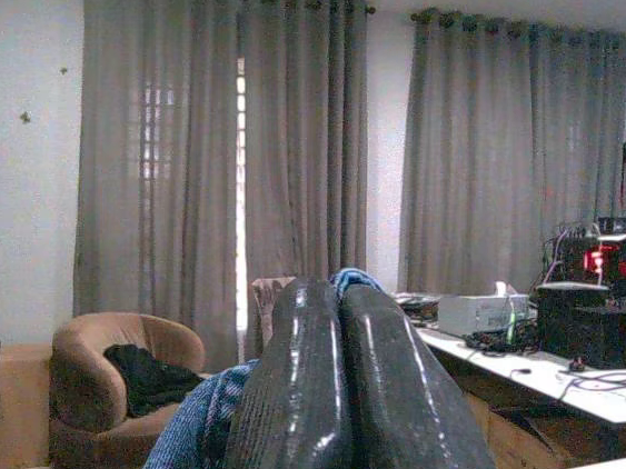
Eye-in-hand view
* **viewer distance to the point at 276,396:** 5.8 centimetres
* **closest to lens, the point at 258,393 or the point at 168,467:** the point at 258,393
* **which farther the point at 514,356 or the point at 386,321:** the point at 514,356
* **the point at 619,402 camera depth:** 104.7 centimetres
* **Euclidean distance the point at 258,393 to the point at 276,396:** 0.5 centimetres
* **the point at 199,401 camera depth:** 9.7 centimetres
